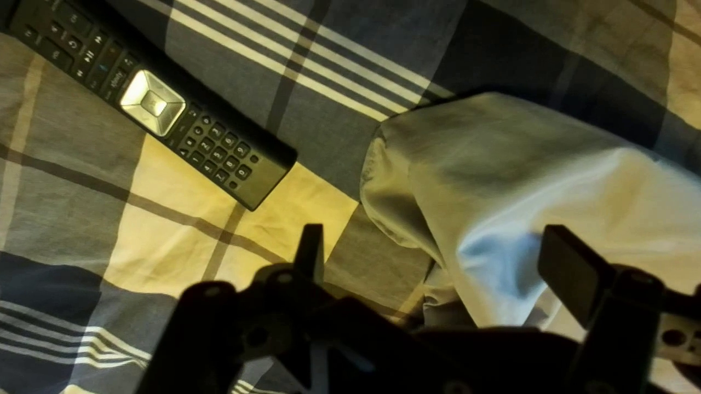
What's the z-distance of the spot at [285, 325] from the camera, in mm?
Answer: Depth: 113 mm.
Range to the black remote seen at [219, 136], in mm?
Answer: Maybe 268 mm.
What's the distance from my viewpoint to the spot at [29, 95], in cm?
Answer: Roughly 27.6 cm.
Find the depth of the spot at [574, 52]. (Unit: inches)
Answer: Around 10.1 in.
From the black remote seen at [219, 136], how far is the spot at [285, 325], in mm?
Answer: The distance is about 187 mm.
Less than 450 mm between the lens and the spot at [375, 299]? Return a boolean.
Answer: True
